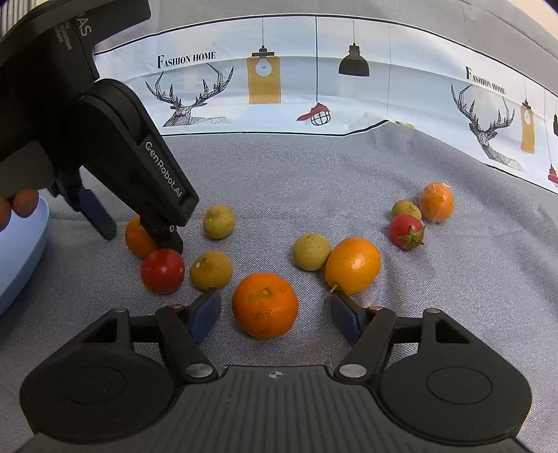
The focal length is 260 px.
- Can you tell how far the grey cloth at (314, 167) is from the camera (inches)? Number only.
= 10.7
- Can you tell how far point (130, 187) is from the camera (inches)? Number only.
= 4.2
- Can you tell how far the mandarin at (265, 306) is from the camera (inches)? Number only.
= 5.0
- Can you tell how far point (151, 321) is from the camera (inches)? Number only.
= 3.3
